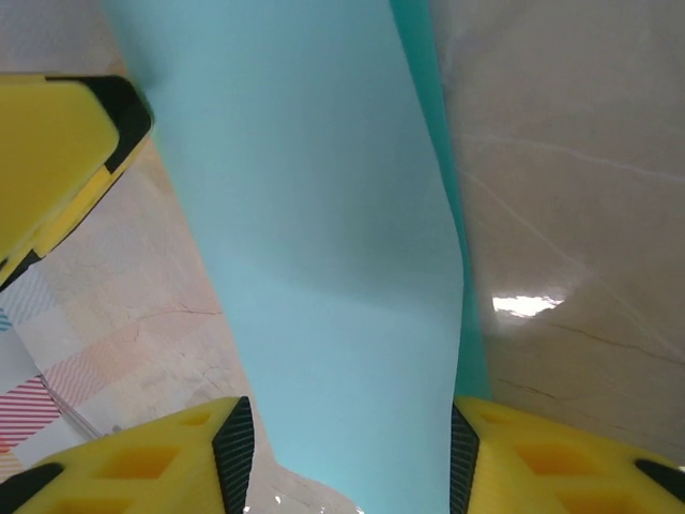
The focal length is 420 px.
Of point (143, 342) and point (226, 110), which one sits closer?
point (226, 110)

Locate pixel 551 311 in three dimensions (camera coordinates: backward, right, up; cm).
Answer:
(-7.4, 3.8, -0.9)

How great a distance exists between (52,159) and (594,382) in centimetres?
11.4

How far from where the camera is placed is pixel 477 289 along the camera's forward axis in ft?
0.266

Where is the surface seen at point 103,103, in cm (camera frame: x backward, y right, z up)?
(-11.3, -6.4, 4.2)

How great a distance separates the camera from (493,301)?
0.080 m

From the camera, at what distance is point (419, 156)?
7.6cm

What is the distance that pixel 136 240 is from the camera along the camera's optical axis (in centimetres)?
17.4

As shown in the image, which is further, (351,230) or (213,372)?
(213,372)

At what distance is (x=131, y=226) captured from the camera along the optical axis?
171 mm

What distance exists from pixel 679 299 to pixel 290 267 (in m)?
0.083

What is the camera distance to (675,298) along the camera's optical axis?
0.199ft

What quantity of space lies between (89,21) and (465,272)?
0.426 feet

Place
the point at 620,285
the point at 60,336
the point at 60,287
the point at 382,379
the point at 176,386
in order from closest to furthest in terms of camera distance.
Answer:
the point at 620,285
the point at 382,379
the point at 176,386
the point at 60,287
the point at 60,336

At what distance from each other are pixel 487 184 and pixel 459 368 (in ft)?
0.143

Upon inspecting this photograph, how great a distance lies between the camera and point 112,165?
120 millimetres

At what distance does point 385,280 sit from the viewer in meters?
0.095
